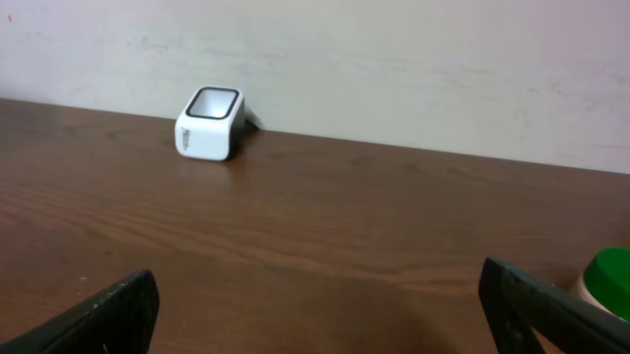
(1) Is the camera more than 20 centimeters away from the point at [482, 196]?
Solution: Yes
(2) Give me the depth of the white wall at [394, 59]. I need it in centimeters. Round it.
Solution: About 54 centimeters
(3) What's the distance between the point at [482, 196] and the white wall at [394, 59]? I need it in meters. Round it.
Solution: About 0.26 meters
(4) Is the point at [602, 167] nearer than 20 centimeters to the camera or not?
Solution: No
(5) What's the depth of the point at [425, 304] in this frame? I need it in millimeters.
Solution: About 299 millimeters
